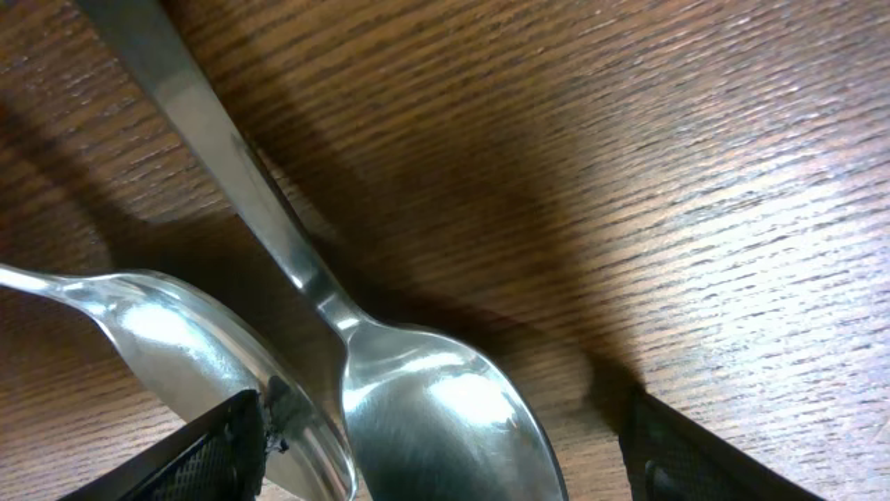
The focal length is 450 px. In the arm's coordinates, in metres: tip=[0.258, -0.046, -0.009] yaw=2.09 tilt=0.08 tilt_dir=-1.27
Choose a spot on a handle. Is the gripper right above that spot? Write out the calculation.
Handle: pixel (131, 21)
Spot straight below the gripper: (440, 414)
Gap right in the image: about -0.050 m
Gap up in the image: about 0.074 m
Image right, in the arm's axes = (cos(yaw), sin(yaw)) = (cos(2.09), sin(2.09)) = (-0.496, 0.868)
Image up, in the arm's axes = (-sin(yaw), cos(yaw)) = (-0.868, -0.496)
Move = gap right * image right + gap up * image up = -0.050 * (-0.496, 0.868) + 0.074 * (-0.868, -0.496) = (-0.039, -0.080) m
Goal = tip + move = (0.258, -0.046) + (-0.039, -0.080) = (0.219, -0.126) m
Distance to move = sqrt((-0.039)^2 + (-0.080)^2) = 0.089 m
Lined up (within 0.02 m)? 0.089 >= 0.02, so no
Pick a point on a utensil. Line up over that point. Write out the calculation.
Utensil: pixel (196, 355)
Spot straight below the gripper: (440, 414)
Gap right in the image: about -0.051 m
Gap up in the image: about 0.011 m
Image right, in the arm's axes = (cos(yaw), sin(yaw)) = (cos(2.09), sin(2.09)) = (-0.496, 0.868)
Image up, in the arm's axes = (-sin(yaw), cos(yaw)) = (-0.868, -0.496)
Move = gap right * image right + gap up * image up = -0.051 * (-0.496, 0.868) + 0.011 * (-0.868, -0.496) = (0.016, -0.050) m
Goal = tip + move = (0.258, -0.046) + (0.016, -0.050) = (0.274, -0.096) m
Distance to move = sqrt(0.016^2 + (-0.050)^2) = 0.052 m
Already lined up (within 0.02 m)? 0.052 >= 0.02, so no
